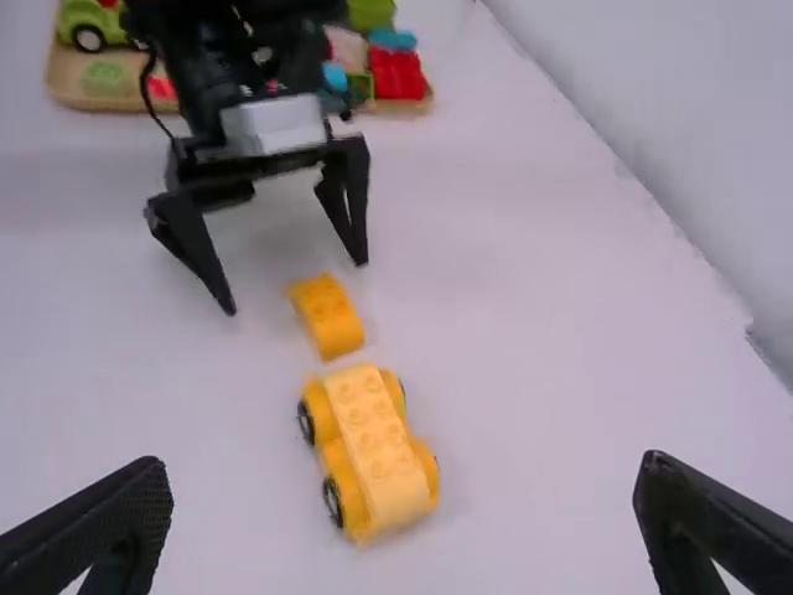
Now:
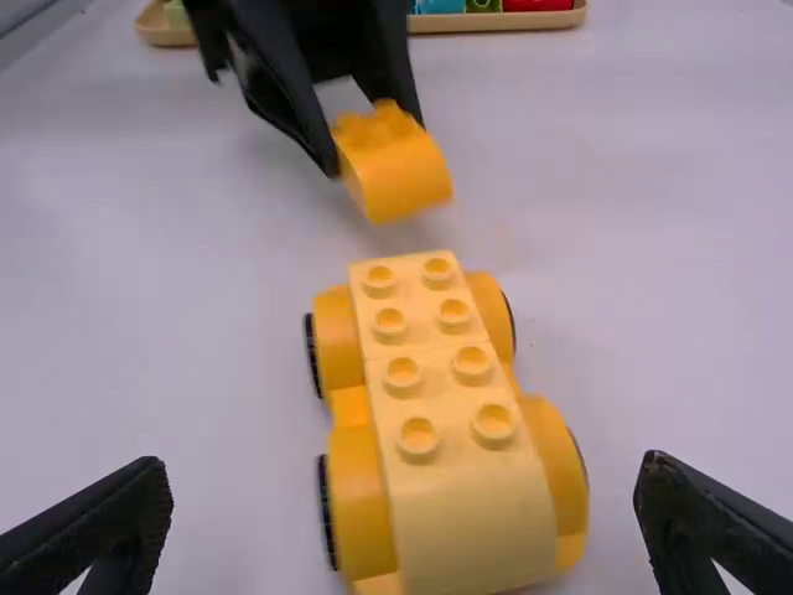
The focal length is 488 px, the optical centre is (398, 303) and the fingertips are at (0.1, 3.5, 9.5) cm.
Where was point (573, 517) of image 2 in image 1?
[435, 490]
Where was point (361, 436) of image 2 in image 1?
[345, 466]
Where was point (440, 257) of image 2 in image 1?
[371, 373]
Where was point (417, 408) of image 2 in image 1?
[375, 456]
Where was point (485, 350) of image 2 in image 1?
[399, 427]
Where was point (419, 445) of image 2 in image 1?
[379, 473]
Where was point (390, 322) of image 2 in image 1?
[355, 416]
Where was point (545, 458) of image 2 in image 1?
[426, 472]
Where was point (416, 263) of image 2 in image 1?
[361, 379]
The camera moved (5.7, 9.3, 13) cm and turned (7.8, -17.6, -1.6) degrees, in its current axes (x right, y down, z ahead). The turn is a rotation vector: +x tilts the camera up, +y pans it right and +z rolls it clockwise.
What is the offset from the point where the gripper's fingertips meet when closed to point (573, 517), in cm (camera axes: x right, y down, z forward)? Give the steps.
Match in image 1: (435, 490)
Lens distortion: small
Corrected for the turn = (435, 490) rotated by (-7.8, 17.6, 1.6) degrees = (596, 593)
Disparity in y = 593 - 517 = 76 px
Pixels from centre = 593 - 303 = 290 px
Depth = (focal length * move down - pixels from centre * move ahead) / disparity = (488 * 9.3 - 290 * 13) / 76 = (4538.4 - 3770) / 76 = 768.4 / 76 = 10.1 cm
Right of the camera = (x - centre x) * depth / focal length = (573 - 398) * 10.1 / 488 = 3.6 cm
Down from the camera = (y - centre y) * depth / focal length = (517 - 303) * 10.1 / 488 = 4.4 cm
From the fingertips = (right, down, depth) - fingertips = (3.6, 4.4, 10.1) - (0.1, 3.5, 9.5) = (3.5, 0.9, 0.6) cm
Between the fingers? maybe
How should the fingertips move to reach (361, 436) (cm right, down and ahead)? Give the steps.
Match in image 1: (345, 466)
Lens distortion: small
Corrected for the turn = (345, 466) rotated by (-7.8, 17.6, 1.6) degrees = (492, 548)
Disparity in x = 492 - 361 = 131 px
Pixels from centre = 492 - 398 = 94 px
Depth = (focal length * move right - pixels from centre * move ahead) / disparity = (488 * 5.7 - 94 * 13) / 131 = (2781.6 - 1222) / 131 = 1559.6 / 131 = 11.9 cm
Right of the camera = (x - centre x) * depth / focal length = (361 - 398) * 11.9 / 488 = -0.9 cm
Down from the camera = (y - centre y) * depth / focal length = (436 - 303) * 11.9 / 488 = 3.2 cm
From the fingertips = (right, down, depth) - fingertips = (-0.9, 3.2, 11.9) - (0.1, 3.5, 9.5) = (-1.0, -0.3, 2.4) cm
Between the fingers? no
